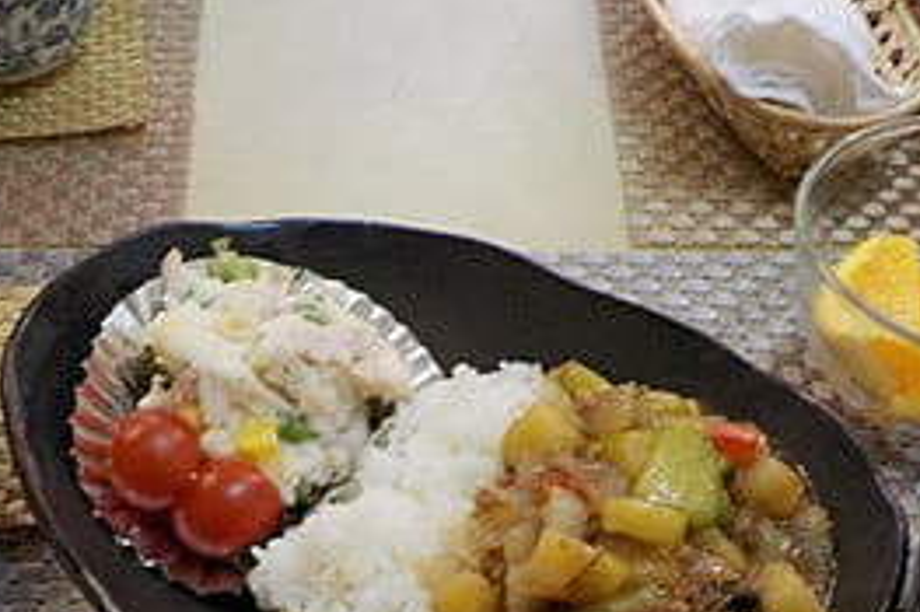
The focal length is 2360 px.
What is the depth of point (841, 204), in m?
0.616
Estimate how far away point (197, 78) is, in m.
0.676
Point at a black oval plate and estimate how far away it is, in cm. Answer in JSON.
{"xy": [473, 333], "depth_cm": 56.8}
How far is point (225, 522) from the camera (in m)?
0.506
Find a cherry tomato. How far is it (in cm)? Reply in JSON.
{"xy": [225, 508], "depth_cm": 50.6}
